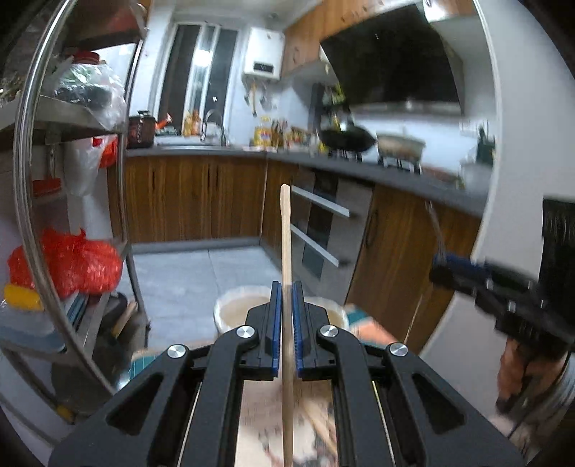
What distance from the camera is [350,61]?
40.69 inches

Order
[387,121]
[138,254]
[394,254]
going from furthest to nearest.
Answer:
[138,254], [387,121], [394,254]

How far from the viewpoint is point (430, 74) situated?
692 mm

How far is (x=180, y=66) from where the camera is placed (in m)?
1.480

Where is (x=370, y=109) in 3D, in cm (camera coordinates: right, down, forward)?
(58.4, -86.3, 124.4)

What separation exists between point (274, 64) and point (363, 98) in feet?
3.225

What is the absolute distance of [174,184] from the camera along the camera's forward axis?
135.8cm

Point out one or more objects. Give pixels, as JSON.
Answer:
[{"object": "white fridge", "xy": [518, 143]}, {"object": "wooden chopstick", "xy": [286, 230]}]

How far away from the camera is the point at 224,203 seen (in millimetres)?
1567

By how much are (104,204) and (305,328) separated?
1.620m

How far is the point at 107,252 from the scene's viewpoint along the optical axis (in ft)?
1.578

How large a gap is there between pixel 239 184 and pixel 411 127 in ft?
4.029

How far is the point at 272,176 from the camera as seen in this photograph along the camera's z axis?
151.5cm

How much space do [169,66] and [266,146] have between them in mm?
1327

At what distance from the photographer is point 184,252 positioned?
1.575 meters

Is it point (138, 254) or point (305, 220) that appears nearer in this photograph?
point (305, 220)

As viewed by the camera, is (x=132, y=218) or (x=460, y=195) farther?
(x=132, y=218)

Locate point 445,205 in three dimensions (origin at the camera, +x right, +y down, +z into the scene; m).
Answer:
(0.422, -0.080, 0.466)
